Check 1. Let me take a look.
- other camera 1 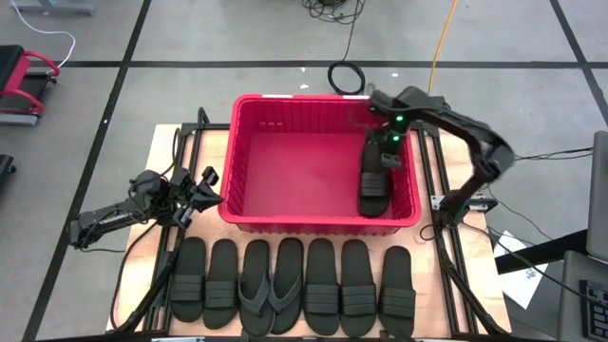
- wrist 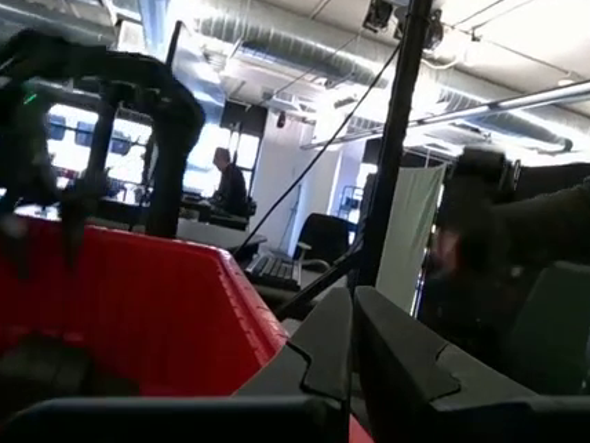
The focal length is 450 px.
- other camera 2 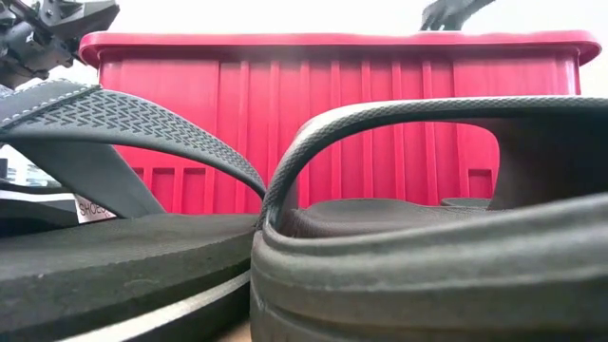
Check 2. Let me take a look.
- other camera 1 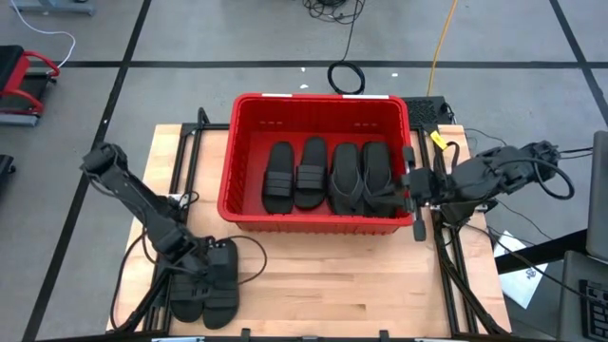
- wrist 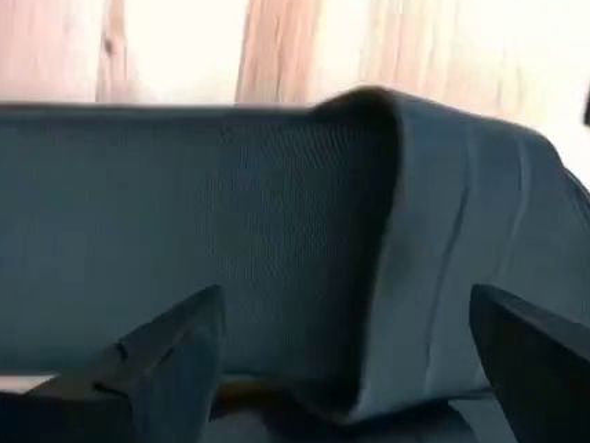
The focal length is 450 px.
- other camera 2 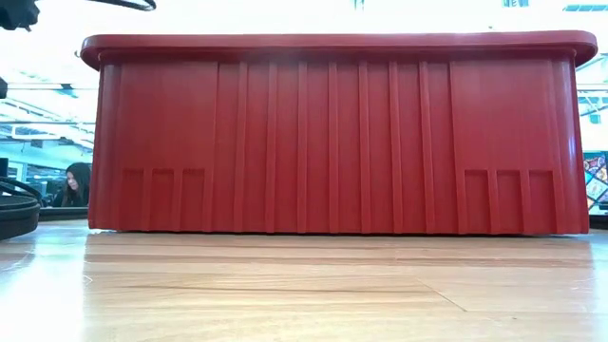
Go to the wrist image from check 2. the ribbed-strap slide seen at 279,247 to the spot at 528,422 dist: 3.9 in
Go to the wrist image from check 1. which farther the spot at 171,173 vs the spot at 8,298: the spot at 171,173
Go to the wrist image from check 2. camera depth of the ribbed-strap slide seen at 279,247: 6.4 in
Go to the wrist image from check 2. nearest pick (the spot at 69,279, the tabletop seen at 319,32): the spot at 69,279
